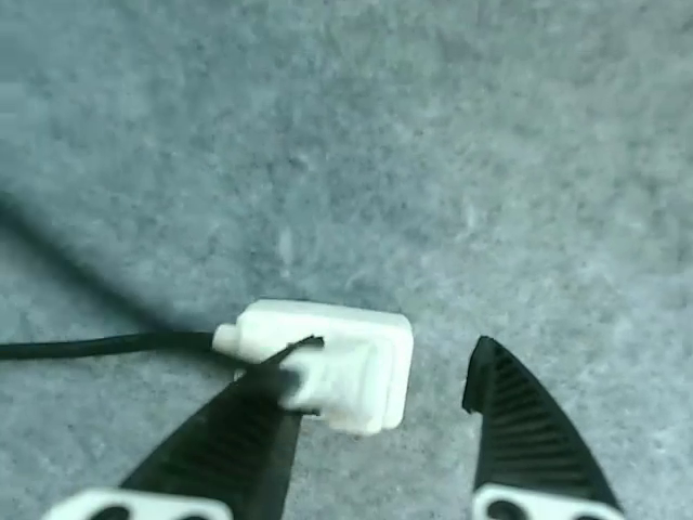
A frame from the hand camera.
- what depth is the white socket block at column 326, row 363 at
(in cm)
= 12
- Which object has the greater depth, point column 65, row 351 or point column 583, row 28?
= point column 65, row 351
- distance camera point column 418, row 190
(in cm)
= 14
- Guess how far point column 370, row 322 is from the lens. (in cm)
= 13
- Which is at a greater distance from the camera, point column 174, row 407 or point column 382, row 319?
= point column 174, row 407
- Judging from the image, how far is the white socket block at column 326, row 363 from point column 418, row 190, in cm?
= 6
